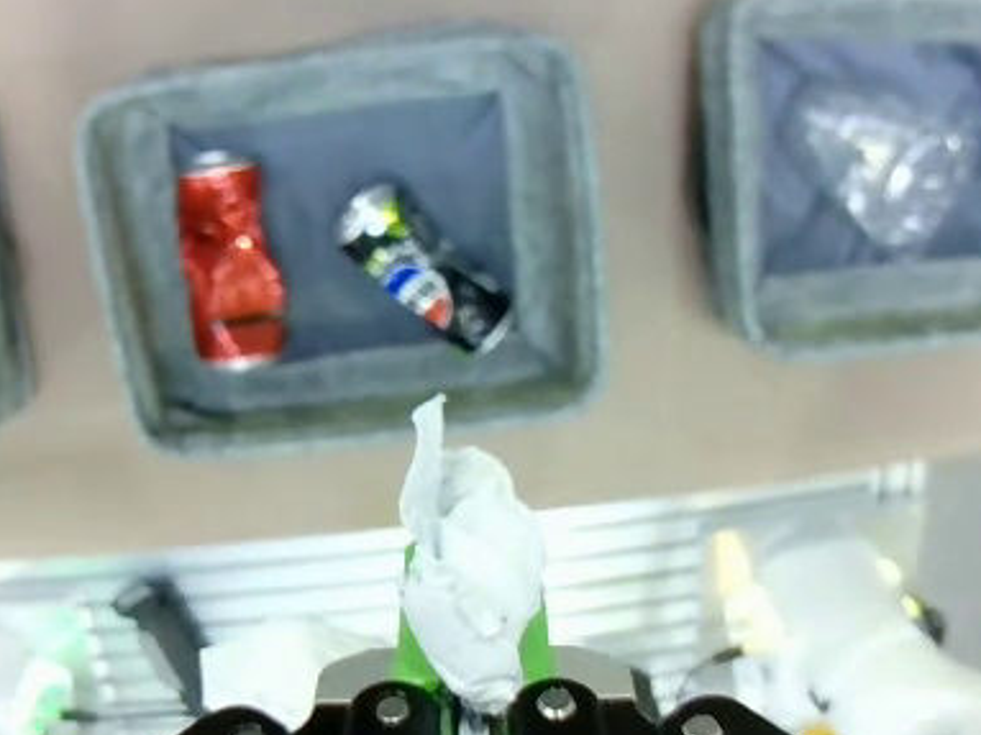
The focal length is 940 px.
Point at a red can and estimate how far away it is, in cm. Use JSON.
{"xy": [229, 257], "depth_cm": 54.9}
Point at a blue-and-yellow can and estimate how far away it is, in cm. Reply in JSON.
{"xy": [423, 270], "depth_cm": 55.5}
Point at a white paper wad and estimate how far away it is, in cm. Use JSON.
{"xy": [462, 551], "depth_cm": 12.4}
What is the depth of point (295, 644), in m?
0.855
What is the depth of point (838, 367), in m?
0.628
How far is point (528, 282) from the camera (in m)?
0.595
